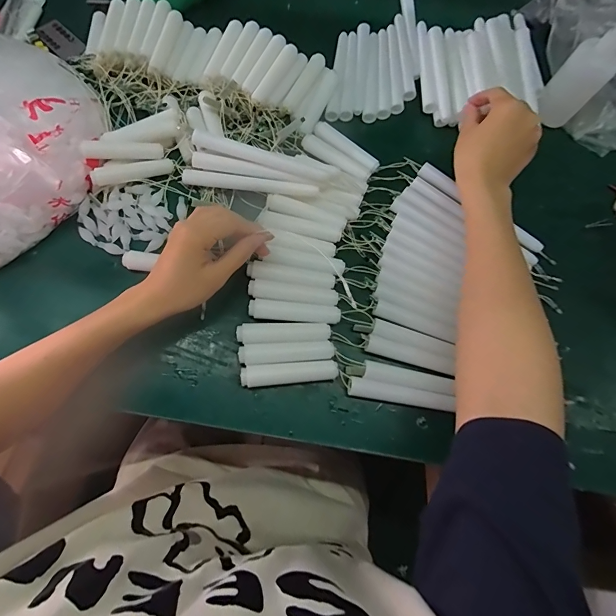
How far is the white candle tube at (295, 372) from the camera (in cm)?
34.9
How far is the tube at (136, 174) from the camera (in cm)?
43.4
